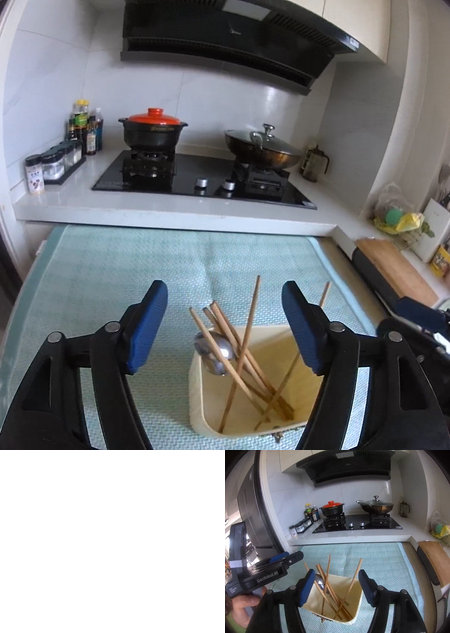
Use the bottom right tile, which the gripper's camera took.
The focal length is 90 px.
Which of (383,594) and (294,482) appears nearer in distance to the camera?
(383,594)

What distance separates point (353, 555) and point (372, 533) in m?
0.20

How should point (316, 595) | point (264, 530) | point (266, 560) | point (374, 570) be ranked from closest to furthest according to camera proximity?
point (266, 560)
point (316, 595)
point (374, 570)
point (264, 530)

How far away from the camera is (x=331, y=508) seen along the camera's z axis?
705 mm

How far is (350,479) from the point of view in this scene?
2.320 feet

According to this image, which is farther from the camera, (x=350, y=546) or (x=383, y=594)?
(x=350, y=546)

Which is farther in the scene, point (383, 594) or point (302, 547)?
point (302, 547)

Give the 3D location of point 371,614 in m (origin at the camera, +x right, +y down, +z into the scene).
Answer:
(0.124, 0.233, 0.214)

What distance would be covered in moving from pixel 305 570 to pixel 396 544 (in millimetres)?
595

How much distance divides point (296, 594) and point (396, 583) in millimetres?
384

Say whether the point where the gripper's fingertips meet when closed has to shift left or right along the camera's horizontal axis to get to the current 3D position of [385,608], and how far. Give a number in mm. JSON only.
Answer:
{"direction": "right", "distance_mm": 39}

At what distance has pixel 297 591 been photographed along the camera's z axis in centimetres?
7.0

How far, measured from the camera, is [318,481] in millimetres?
766

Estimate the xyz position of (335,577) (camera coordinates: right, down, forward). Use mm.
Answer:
(0, 90, 248)

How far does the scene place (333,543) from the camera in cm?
61.9

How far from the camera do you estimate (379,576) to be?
0.34m

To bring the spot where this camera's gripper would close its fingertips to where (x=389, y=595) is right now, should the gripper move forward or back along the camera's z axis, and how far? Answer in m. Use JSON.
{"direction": "back", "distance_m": 0.068}

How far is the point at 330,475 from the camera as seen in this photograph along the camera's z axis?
0.68 metres

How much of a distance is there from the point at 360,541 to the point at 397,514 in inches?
28.23

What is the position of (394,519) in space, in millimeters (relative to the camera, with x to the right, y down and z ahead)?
(590, -282, 689)

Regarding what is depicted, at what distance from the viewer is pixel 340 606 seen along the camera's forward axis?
0.703ft

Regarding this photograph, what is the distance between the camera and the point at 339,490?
34.25 inches

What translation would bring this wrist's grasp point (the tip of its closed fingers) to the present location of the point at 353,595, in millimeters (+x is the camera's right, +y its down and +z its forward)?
(55, 115, 108)

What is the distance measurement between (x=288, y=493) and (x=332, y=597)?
0.98 m

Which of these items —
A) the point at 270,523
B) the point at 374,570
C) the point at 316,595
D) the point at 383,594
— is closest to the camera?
the point at 383,594

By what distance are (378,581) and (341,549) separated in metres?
0.30

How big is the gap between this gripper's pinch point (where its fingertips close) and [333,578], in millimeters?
138
